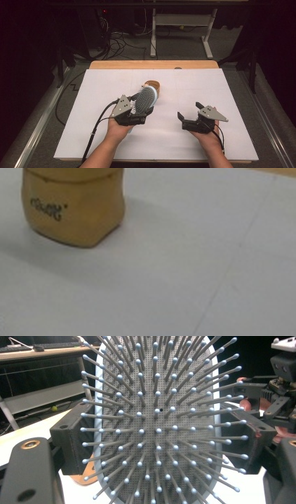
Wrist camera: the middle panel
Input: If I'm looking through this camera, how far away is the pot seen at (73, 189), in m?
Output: approx. 0.246 metres
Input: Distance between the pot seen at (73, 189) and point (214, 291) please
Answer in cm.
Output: approx. 12.1 centimetres
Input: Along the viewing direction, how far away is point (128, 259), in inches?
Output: approx. 10.5 inches
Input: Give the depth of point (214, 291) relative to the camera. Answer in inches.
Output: approx. 9.5 inches
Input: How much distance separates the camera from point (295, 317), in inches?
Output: approx. 8.8 inches
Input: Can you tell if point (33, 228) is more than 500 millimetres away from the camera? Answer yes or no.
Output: no
